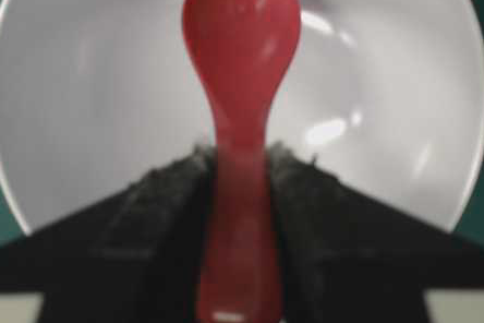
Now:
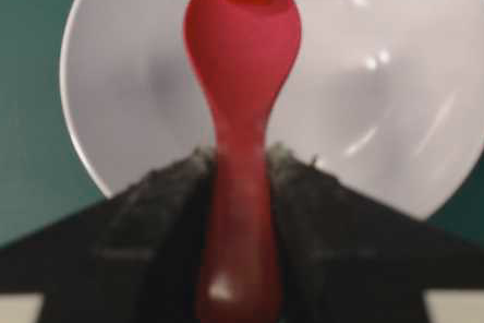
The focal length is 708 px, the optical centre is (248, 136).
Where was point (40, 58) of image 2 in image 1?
out of view
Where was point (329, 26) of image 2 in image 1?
[315, 12]
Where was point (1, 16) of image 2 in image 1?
out of view
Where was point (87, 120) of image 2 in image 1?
[28, 159]
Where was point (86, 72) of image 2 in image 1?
[28, 93]
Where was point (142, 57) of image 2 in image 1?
[96, 46]
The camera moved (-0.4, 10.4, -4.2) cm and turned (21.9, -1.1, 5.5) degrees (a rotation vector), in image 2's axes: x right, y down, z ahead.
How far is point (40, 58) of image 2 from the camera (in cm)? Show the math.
In image 1: out of view, so can't triangulate
Depth ≈ 33.4 cm
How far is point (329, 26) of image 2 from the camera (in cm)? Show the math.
In image 1: (315, 12)
Lens distortion: small
Without the rotation = (315, 12) rotated by (-21.9, 1.1, -5.5) degrees = (330, 279)
Shift in y = 279 − 26 = 253 px
Pixels from centre = 279 − 136 = 143 px
Depth = (focal length × move down − pixels from centre × move ahead) ÷ shift = (708 × 10.4 − 143 × (-4.2)) ÷ 253 = (7363.2 − (-600.6)) ÷ 253 = 7963.8 ÷ 253 = 31.5 cm
